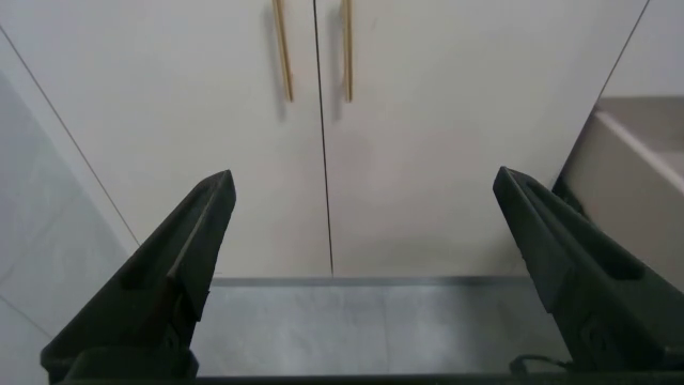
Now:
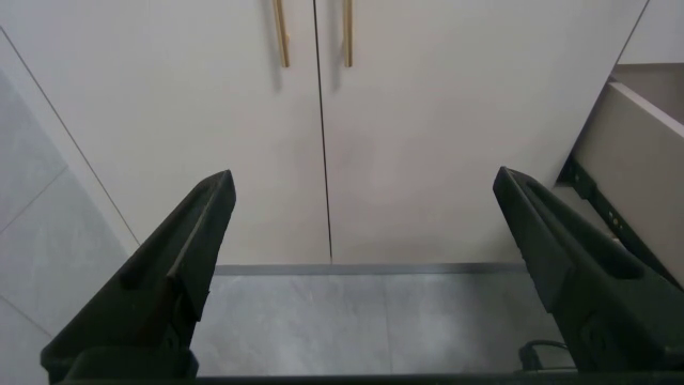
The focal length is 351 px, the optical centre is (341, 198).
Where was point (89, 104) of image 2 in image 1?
[104, 133]
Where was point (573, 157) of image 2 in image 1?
[562, 179]
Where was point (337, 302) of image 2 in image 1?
[338, 312]
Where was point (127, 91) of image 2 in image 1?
[140, 122]
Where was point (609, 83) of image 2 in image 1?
[594, 113]
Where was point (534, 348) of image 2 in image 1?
[524, 362]
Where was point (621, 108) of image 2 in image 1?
[603, 137]
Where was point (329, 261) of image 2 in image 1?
[330, 273]
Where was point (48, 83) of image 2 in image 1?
[67, 115]
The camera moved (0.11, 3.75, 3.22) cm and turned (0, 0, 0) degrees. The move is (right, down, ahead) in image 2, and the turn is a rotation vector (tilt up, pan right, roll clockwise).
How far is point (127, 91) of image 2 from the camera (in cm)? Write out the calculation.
Same point in image 1: (140, 122)
Lens distortion: small
With the camera's turn undone = (140, 122) rotated by (0, 0, 0) degrees = (140, 122)
Shift in y = 122 - 91 = 31 px
Pixels from centre = 122 - 198 = -76 px
Depth = (focal length · move down - pixels from centre · move ahead) / shift = (351 · 3.75 - (-76) · 3.22) / 31 = (1316.25 - (-244.72)) / 31 = 1560.97 / 31 = 50.4 cm
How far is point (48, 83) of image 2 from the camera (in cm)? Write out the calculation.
Same point in image 1: (67, 115)
Lens distortion: small
With the camera's turn undone = (67, 115) rotated by (0, 0, 0) degrees = (67, 115)
Shift in y = 115 - 83 = 32 px
Pixels from centre = 115 - 198 = -83 px
Depth = (focal length · move down - pixels from centre · move ahead) / shift = (351 · 3.75 - (-83) · 3.22) / 32 = (1316.25 - (-267.26)) / 32 = 1583.51 / 32 = 49.5 cm
